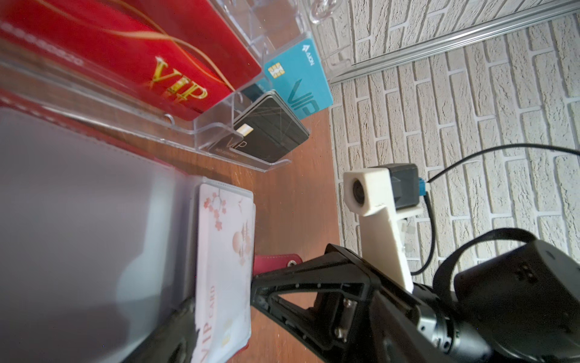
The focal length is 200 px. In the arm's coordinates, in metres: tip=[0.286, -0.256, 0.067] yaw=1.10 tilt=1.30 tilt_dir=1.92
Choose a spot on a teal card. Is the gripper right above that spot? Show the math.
Teal card: at (298, 81)
Spot straight below the gripper: (219, 301)
Gap right in the picture ≈ 0.014 m
Gap up in the picture ≈ 0.132 m
Picture right, in the arm's axes = (cos(yaw), sin(yaw)) = (cos(1.10), sin(1.10)) = (0.454, 0.891)
Picture up, in the arm's axes = (-sin(yaw), cos(yaw)) = (-0.891, 0.454)
Move = gap right × picture right + gap up × picture up = 0.014 × (0.454, 0.891) + 0.132 × (-0.891, 0.454) = (-0.111, 0.072) m
New position = tip + move = (0.286, -0.256) + (-0.111, 0.072) = (0.175, -0.184) m
Distance to move = √((-0.111)² + 0.072²) = 0.132 m
Lined up (within 0.02 m)? 0.132 ≥ 0.02, so no
